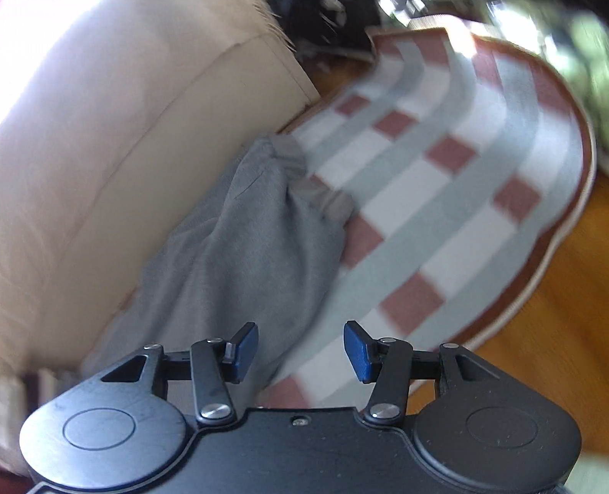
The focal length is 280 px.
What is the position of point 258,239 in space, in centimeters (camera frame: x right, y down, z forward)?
(-6.6, -1.1, 41.1)

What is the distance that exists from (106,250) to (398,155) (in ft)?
2.134

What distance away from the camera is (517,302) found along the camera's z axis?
23.0 centimetres

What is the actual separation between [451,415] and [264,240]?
36.9 cm

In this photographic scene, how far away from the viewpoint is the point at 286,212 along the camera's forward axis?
40.6cm

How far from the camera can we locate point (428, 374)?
0.275ft

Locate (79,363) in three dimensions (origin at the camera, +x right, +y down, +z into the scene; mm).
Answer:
(-772, 385, 681)

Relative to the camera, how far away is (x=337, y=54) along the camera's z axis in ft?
2.034

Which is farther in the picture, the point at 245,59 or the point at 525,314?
the point at 245,59

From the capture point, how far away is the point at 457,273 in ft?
0.924

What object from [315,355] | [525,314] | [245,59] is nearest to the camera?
[525,314]

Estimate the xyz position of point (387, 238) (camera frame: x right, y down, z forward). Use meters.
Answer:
(0.105, -0.011, 0.348)

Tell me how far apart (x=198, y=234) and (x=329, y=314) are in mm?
309

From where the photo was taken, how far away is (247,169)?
1.572ft

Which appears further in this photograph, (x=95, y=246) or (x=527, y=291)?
(x=95, y=246)

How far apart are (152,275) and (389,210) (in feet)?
1.639

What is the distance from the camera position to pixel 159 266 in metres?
0.562

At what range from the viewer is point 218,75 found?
473mm

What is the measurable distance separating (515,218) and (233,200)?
42.0cm

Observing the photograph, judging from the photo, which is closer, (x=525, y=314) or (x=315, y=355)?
(x=525, y=314)

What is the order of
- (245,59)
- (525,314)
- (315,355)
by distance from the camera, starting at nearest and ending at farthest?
(525,314)
(315,355)
(245,59)

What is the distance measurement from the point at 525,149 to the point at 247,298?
442 millimetres

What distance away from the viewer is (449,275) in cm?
28.6
